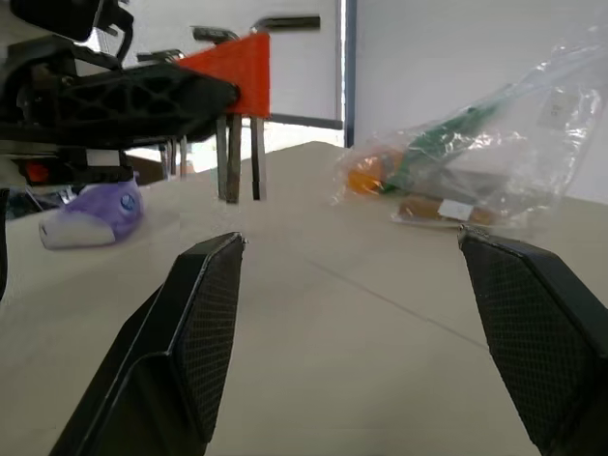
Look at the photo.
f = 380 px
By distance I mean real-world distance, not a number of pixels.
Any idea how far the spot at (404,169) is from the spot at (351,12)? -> Approximately 25.9 inches.
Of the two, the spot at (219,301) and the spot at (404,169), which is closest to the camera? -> The spot at (219,301).
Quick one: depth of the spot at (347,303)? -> Approximately 13.6 inches.
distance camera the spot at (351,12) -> Approximately 39.0 inches.
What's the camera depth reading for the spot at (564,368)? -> Approximately 2.4 inches.
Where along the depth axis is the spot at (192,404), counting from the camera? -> Approximately 2.5 inches.
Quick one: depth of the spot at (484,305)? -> Approximately 3.5 inches.
